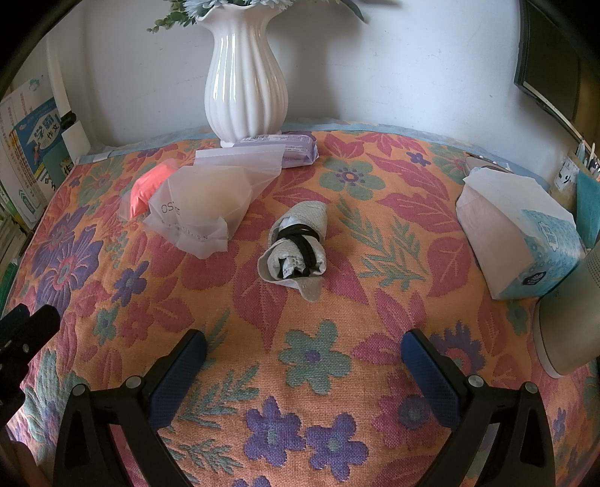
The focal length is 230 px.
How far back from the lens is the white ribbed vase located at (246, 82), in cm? Roughly 16.7 cm.
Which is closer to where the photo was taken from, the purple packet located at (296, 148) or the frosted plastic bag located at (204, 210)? The frosted plastic bag.
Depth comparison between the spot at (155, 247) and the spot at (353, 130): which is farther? The spot at (353, 130).
